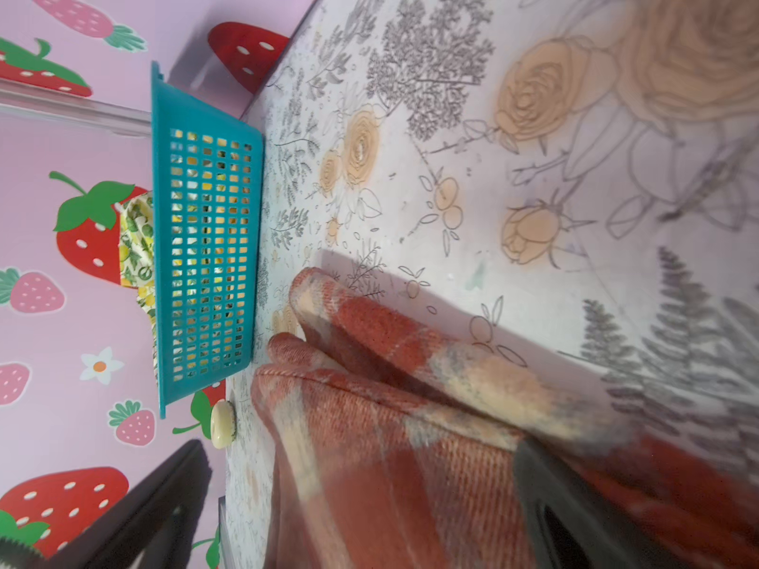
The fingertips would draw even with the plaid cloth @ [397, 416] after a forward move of 0.9 in.
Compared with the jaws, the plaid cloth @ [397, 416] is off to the right.
